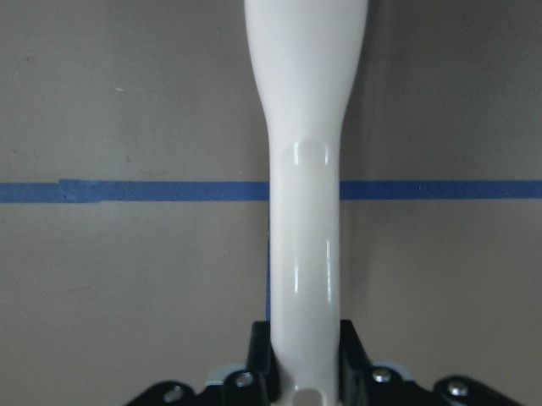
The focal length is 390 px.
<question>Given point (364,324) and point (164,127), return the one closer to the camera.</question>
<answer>Point (164,127)</answer>
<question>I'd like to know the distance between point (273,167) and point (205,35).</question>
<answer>Roughly 6.9 cm</answer>
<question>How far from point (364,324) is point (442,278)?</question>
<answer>Roughly 5.0 cm</answer>
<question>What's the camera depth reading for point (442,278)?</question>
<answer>Roughly 21.7 cm</answer>
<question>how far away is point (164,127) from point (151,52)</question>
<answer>Roughly 3.2 cm</answer>
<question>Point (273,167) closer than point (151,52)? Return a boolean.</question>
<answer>True</answer>
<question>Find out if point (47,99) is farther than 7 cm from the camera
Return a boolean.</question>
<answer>True</answer>
